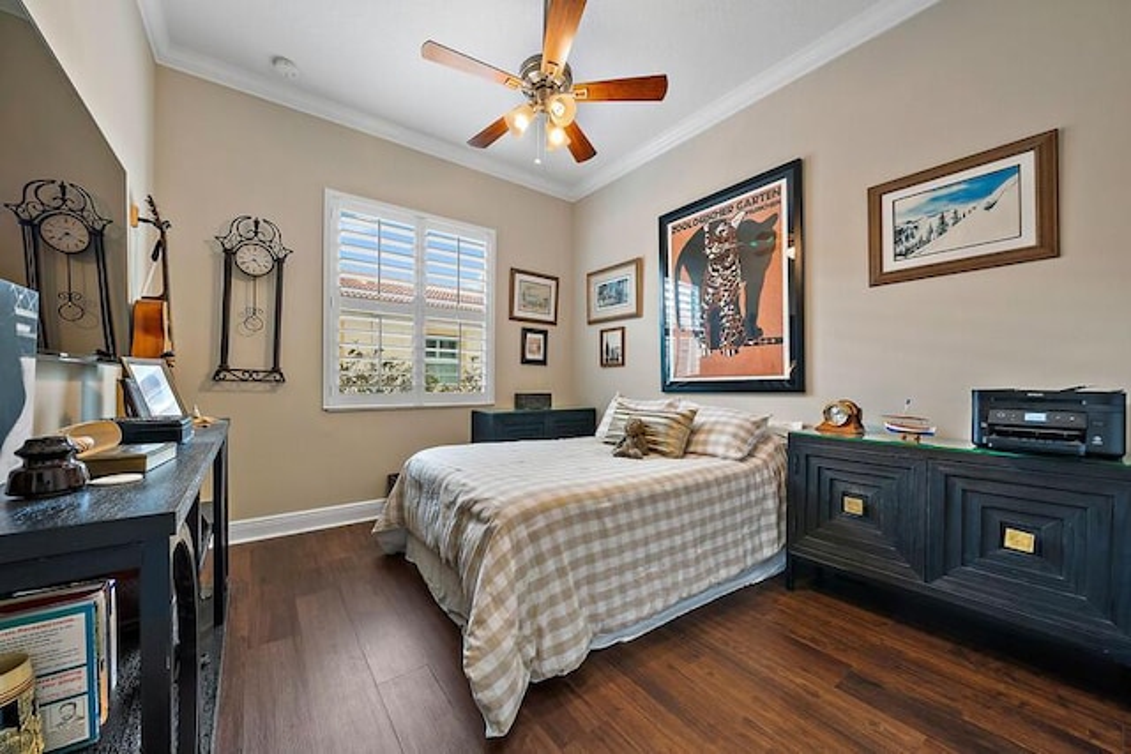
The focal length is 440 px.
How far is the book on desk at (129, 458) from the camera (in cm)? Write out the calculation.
Endpoints: (82, 460), (177, 453)
Actual size ≈ 20.3 cm
Apparent size = √((177 - 82)² + (460 - 453)²) = 95 px
Depth = focal length × actual size / apparent size = 440 × 20.3 / 95 = 94.0 cm
